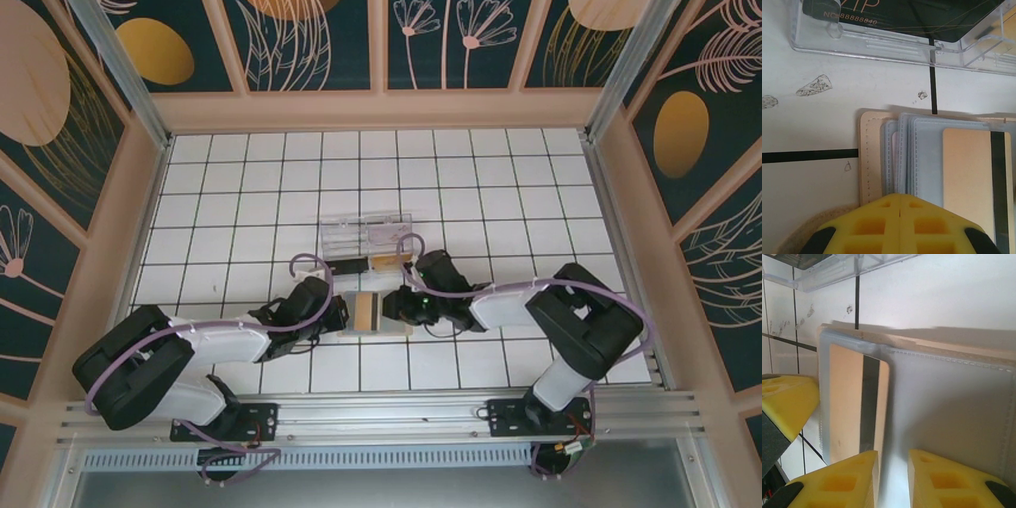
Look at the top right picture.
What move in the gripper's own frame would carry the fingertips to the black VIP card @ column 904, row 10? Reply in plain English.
It needs 2 millimetres right, 78 millimetres up and 41 millimetres forward.

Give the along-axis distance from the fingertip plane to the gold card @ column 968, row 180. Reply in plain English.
Estimated 18 millimetres.

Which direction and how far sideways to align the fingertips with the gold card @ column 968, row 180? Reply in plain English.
Around 36 millimetres right.

